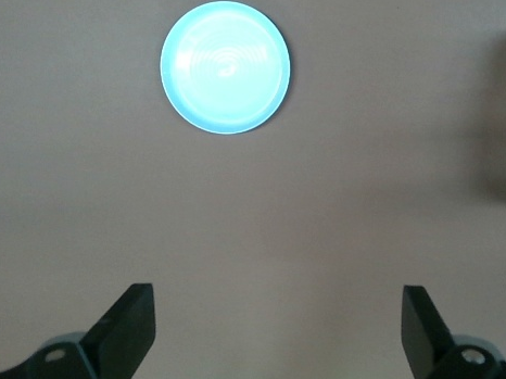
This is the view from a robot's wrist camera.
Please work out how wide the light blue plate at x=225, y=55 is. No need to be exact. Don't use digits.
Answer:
eighteen centimetres
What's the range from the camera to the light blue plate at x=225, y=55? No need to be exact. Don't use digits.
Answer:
sixty-one centimetres
